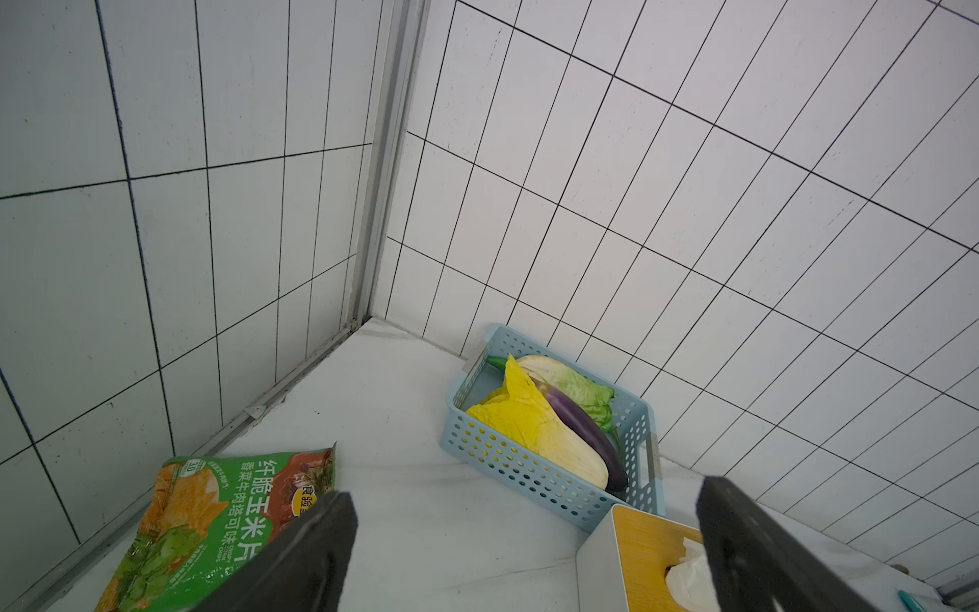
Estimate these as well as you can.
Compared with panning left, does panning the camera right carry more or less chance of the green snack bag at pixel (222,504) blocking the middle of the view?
Less.
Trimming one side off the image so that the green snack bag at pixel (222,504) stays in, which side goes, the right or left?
Right.
